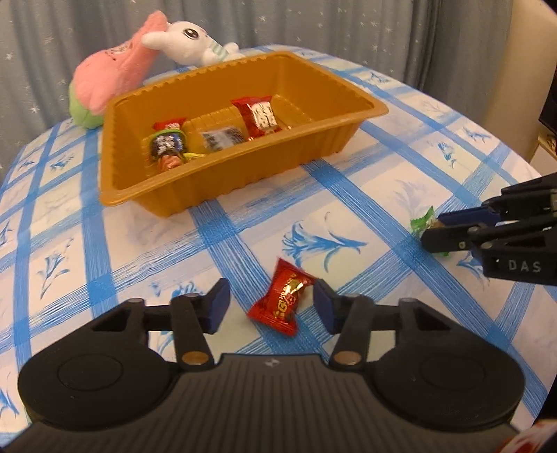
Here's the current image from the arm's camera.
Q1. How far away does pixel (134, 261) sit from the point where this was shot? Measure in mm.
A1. Somewhere near 199 mm.

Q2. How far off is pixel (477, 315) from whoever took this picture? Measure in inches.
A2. Roughly 5.8 in.

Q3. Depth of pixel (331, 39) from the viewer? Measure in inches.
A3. Pixel (331, 39) sits about 31.9 in away.

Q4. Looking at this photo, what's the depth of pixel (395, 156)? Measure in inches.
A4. Depth: 10.8 in.

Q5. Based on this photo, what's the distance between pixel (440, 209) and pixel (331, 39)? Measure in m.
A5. I'd say 0.909 m.

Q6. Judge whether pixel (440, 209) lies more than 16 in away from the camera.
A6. No.

